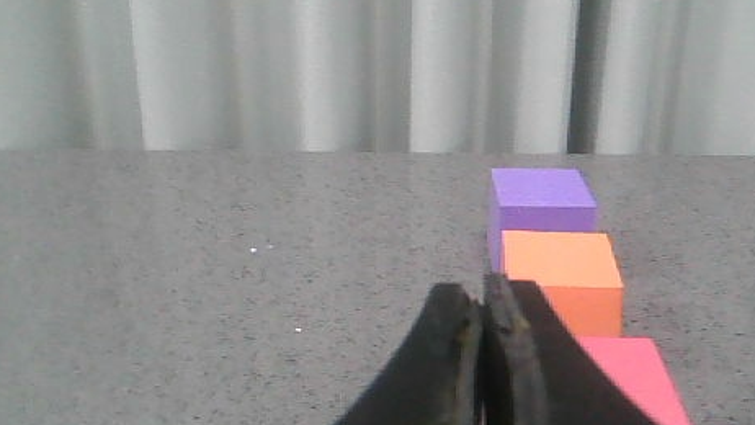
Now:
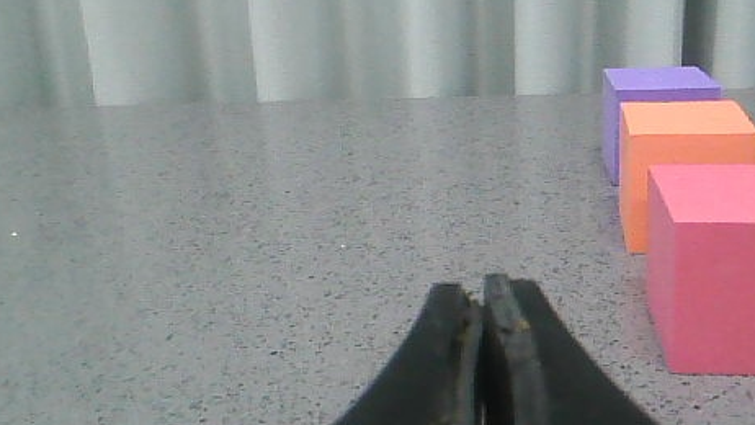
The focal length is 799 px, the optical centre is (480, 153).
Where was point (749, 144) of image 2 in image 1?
[614, 294]
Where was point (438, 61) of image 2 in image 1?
[335, 116]
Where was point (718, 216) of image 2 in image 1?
hidden
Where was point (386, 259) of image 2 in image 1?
[273, 388]
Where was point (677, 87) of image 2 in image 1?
[556, 204]
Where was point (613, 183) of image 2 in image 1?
hidden
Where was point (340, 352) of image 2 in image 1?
out of view
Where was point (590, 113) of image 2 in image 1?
[481, 182]
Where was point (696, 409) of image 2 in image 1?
out of view
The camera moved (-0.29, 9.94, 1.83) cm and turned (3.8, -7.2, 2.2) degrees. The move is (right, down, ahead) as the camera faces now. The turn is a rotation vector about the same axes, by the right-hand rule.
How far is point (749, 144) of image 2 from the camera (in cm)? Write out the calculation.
In image 1: (614, 294)
Lens distortion: small
Corrected for the turn = (614, 294) rotated by (-3.8, 7.2, -2.2) degrees = (729, 347)
Disparity in y = 347 − 144 = 203 px
Pixels from centre = 347 − 153 = 194 px
Depth = (focal length × move down − pixels from centre × move ahead) ÷ disparity = (799 × 9.94 − 194 × 1.83) ÷ 203 = (7942.06 − 355.02) ÷ 203 = 7587.04 ÷ 203 = 37.4 cm
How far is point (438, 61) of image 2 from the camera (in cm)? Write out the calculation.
In image 1: (335, 116)
Lens distortion: small
Corrected for the turn = (335, 116) rotated by (-3.8, 7.2, -2.2) degrees = (437, 173)
Disparity in y = 173 − 61 = 112 px
Pixels from centre = 173 − 153 = 20 px
Depth = (focal length × move down − pixels from centre × move ahead) ÷ disparity = (799 × 9.94 − 20 × 1.83) ÷ 112 = (7942.06 − 36.6) ÷ 112 = 7905.46 ÷ 112 = 70.6 cm
